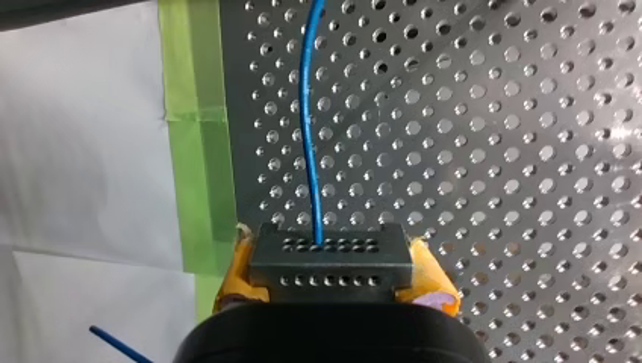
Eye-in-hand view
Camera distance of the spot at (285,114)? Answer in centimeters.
~32.4 centimeters

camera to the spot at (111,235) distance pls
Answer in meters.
~0.386 meters

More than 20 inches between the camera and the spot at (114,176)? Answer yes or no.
no

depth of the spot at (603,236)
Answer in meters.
~0.280 meters

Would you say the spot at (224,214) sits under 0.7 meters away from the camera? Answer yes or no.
yes

